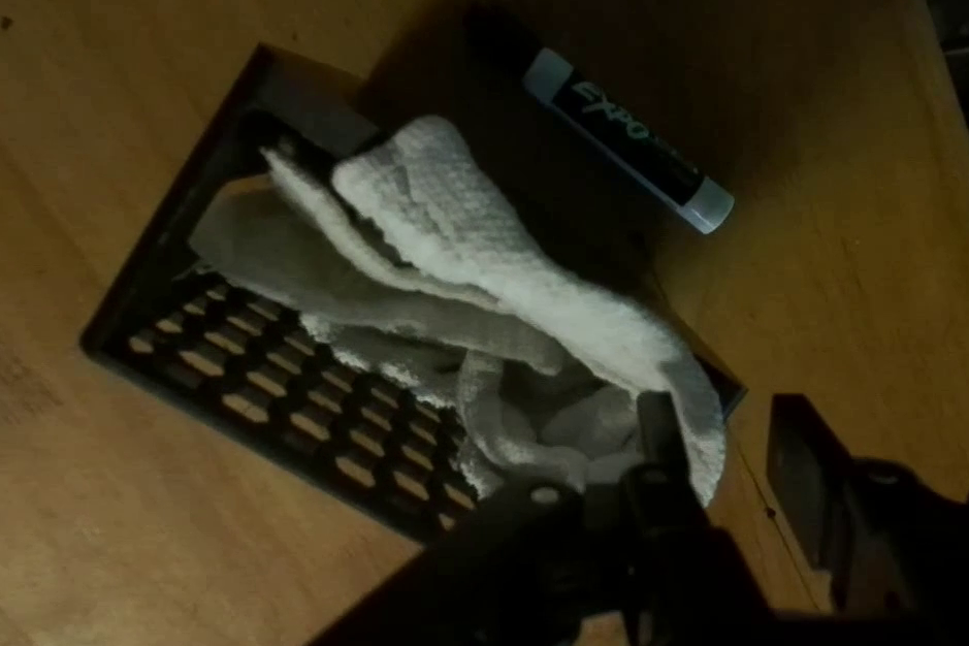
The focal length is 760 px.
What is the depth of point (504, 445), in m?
0.217
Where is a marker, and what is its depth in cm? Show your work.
Location: (506, 42)
Endpoints: (469, 12), (724, 219)
Size in pixels = √((724 − 469)² + (219 − 12)²) = 328 px
True size ≈ 12.1 cm
Distance = focal length × true size / size in pixels = 760 × 12.1 / 328 = 28.0 cm
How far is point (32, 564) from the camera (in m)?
0.316
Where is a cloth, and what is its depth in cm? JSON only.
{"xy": [391, 308], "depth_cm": 20.4}
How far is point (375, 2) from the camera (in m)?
0.275
